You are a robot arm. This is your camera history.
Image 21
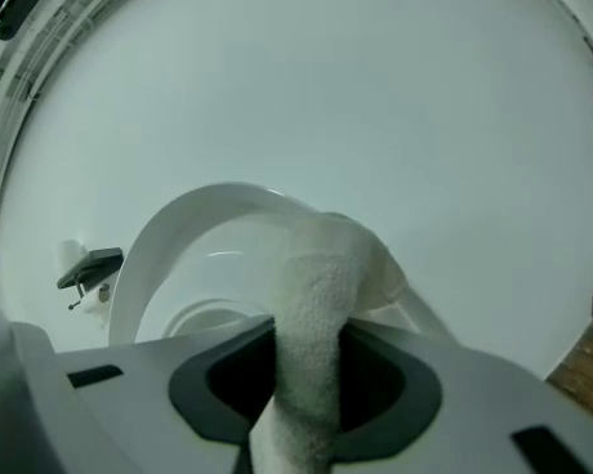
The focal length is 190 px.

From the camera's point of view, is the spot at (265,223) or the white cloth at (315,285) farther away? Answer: The spot at (265,223).
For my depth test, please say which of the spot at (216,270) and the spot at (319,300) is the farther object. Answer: The spot at (216,270).
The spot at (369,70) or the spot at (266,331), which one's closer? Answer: The spot at (266,331).
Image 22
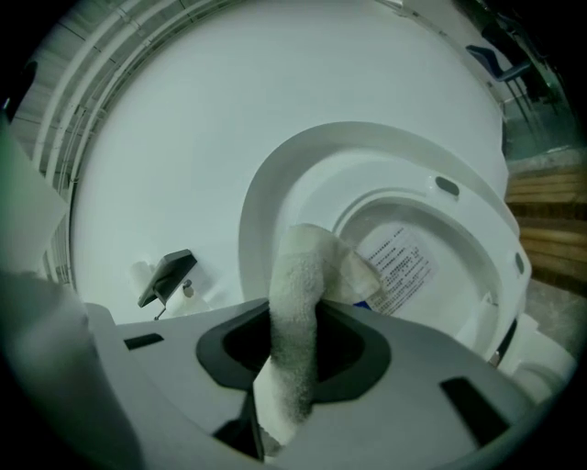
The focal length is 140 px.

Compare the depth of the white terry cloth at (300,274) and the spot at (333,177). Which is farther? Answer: The spot at (333,177).
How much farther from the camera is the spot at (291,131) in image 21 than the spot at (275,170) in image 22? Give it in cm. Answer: 10.3 centimetres.
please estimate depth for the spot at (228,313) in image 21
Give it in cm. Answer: 16.7 centimetres.
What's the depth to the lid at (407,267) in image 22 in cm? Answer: 16.3 centimetres.
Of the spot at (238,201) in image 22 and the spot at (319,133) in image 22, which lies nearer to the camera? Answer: The spot at (319,133) in image 22.
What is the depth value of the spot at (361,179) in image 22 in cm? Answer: 18.5 centimetres.
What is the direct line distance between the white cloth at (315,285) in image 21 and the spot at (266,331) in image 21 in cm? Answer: 3.1 centimetres.
